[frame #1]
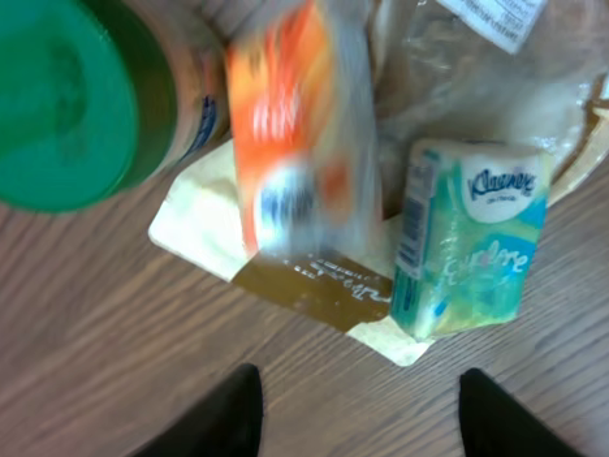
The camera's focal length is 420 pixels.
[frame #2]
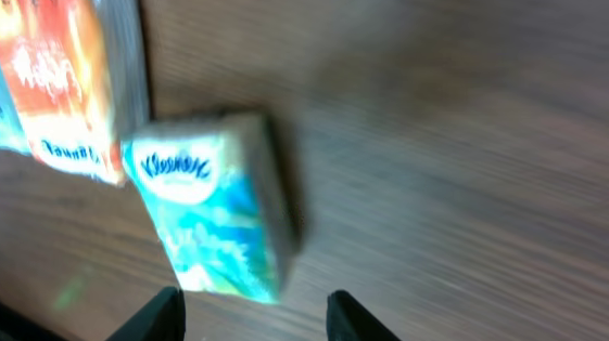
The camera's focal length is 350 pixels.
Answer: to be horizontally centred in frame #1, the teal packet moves left.
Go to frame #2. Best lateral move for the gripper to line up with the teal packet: left.
